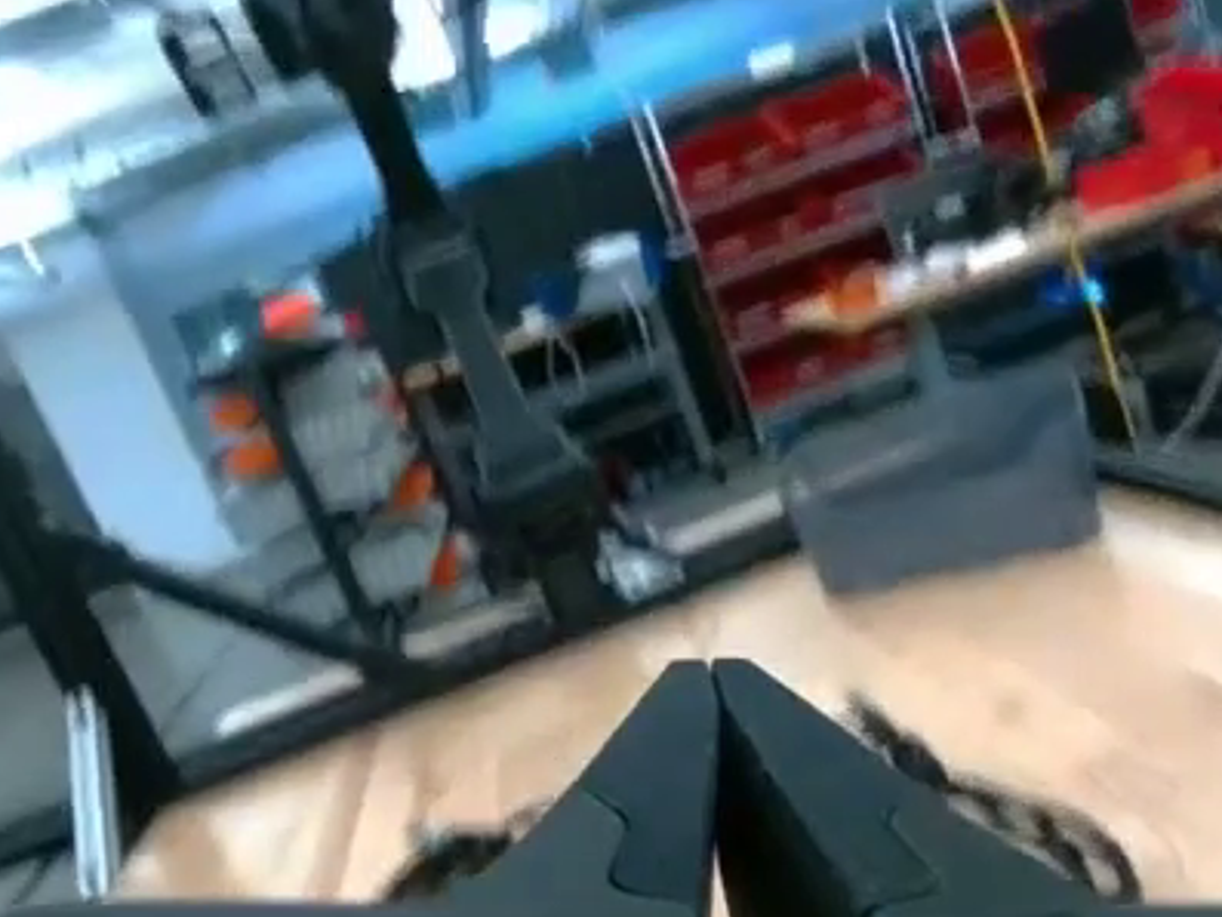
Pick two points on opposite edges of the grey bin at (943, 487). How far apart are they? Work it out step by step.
Real size ≈ 17.7 cm
Edges: (790, 512), (1090, 444)
Size in the image = √((1090 - 790)² + (512 - 444)²) = 308 px
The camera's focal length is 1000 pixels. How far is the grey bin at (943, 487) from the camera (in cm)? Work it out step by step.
Depth = focal length × real size / size in the image = 1000 × 17.7 / 308 = 57.5 cm
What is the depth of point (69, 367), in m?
4.574
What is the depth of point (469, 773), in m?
0.603
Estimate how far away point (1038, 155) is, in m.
2.747
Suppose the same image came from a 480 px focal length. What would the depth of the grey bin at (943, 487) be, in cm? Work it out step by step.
Depth = focal length × real size / size in the image = 480 × 17.7 / 308 = 27.6 cm
